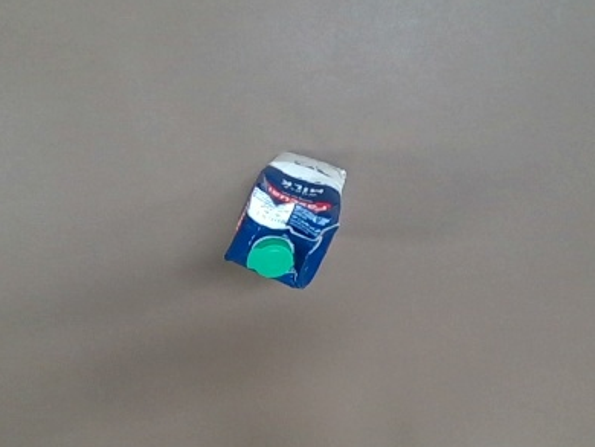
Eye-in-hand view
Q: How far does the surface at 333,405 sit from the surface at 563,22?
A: Around 47.4 cm.
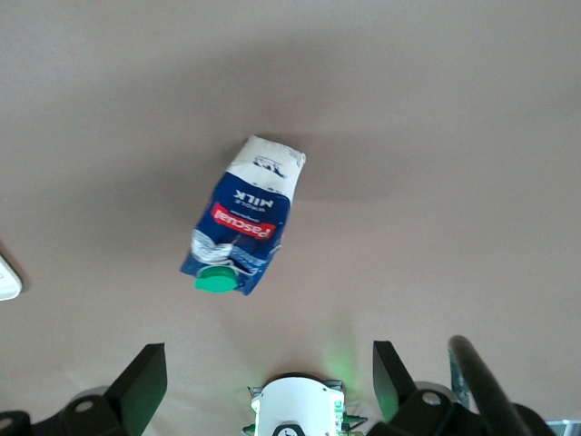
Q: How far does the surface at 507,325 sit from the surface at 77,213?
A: Around 70.1 cm.
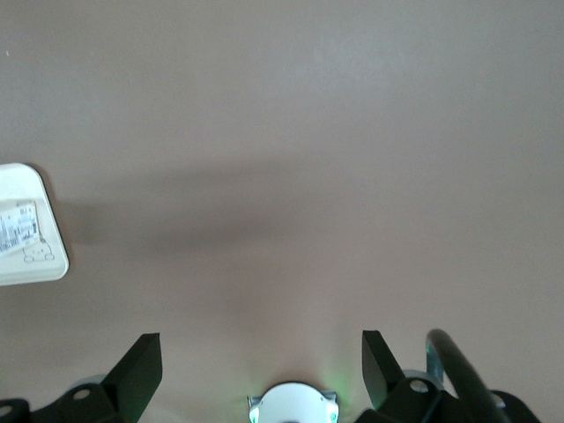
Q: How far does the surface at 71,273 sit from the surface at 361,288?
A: Around 55.2 cm.
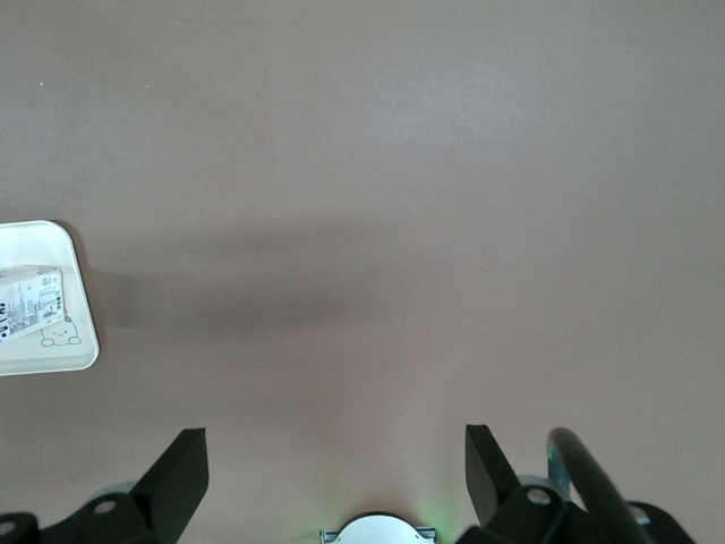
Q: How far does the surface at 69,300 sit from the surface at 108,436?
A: Around 22.6 cm.
